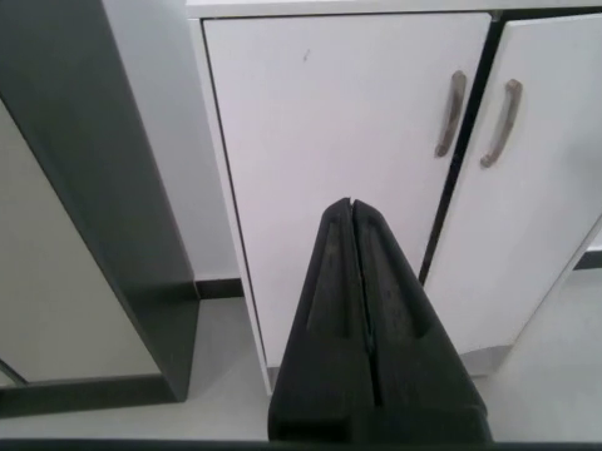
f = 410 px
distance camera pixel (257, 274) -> 58.3 cm.
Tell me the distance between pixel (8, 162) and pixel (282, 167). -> 28.1 cm.
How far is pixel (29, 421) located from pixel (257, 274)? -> 64.9 cm.
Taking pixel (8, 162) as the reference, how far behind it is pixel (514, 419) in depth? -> 40.1 cm.
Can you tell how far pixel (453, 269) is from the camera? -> 61.0 cm.
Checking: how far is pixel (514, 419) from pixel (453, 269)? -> 46.1 cm.
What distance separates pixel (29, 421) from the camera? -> 84.7 cm.
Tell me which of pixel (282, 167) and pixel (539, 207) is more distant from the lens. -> Pixel (539, 207).
